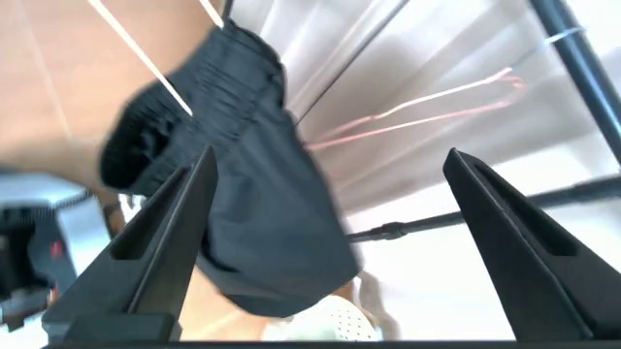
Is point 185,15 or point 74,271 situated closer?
point 74,271

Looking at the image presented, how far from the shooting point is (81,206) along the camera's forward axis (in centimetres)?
88.6

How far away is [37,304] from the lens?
0.815 meters

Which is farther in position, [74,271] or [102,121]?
[102,121]

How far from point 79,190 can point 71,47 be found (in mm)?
710

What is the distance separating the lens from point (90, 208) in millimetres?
892

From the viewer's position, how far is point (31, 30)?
117.4 cm

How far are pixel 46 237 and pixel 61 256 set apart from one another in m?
0.068

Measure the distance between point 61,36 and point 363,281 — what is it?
62.61 inches

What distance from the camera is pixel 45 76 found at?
3.811ft

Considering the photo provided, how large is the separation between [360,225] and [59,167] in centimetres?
114.0

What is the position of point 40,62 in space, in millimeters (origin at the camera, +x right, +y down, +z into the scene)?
(-1014, -431, 1163)

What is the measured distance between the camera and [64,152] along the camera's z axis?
3.715 feet

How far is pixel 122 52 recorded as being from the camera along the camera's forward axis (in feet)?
4.325

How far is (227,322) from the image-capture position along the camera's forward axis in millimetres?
1180

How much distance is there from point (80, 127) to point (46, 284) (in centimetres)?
61.9

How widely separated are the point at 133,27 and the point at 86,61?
0.820ft

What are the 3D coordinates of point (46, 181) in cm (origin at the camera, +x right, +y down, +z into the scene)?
(-73.6, 1.5, 86.5)

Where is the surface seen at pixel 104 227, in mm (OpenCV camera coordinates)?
(-584, 147, 886)

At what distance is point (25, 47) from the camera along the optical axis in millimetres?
1150
